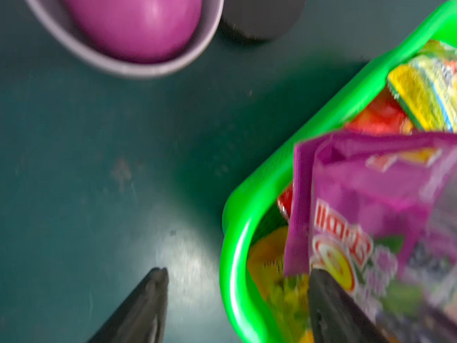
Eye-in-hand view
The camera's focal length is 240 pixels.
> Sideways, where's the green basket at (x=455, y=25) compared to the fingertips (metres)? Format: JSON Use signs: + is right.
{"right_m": 0.225}
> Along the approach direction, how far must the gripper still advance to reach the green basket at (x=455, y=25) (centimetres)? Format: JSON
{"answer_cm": 21.0}
